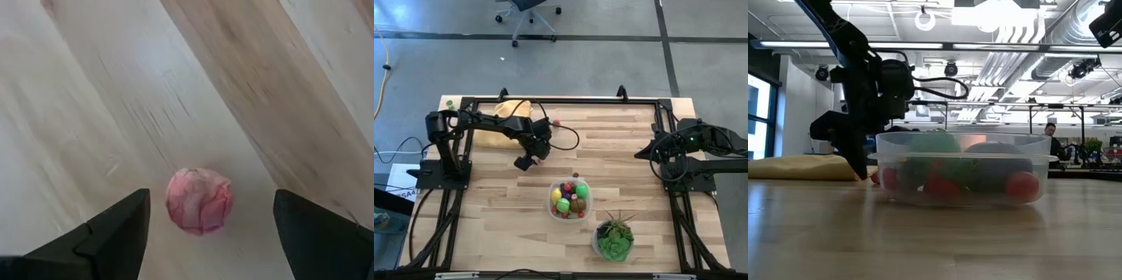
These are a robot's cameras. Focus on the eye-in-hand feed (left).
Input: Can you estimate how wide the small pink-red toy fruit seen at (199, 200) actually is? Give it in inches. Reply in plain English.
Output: To fit around the small pink-red toy fruit seen at (199, 200), the fingers should spread 1.0 inches.
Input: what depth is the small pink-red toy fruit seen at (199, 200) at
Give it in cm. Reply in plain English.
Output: The camera sees the small pink-red toy fruit seen at (199, 200) at a depth of 10.0 centimetres.
